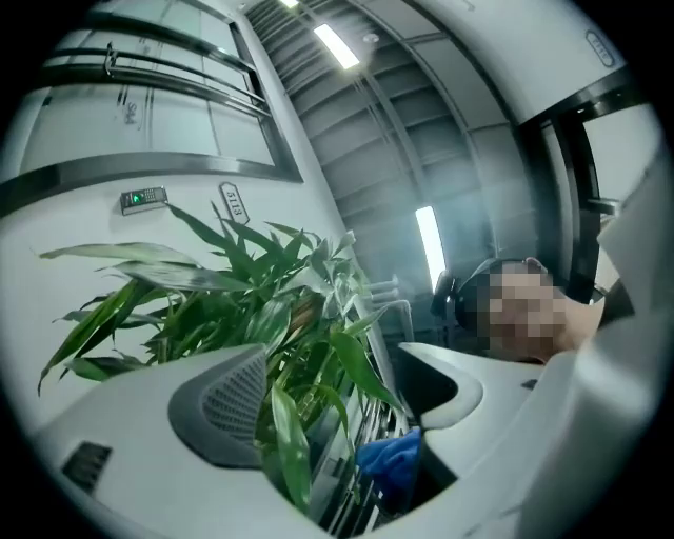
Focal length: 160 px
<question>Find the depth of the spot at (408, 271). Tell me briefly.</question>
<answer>Roughly 2.19 m.</answer>
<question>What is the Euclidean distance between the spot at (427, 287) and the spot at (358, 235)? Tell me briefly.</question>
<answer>Best guess: 1.28 m.</answer>
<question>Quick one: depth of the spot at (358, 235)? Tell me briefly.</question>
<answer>Roughly 2.28 m from the viewpoint.</answer>
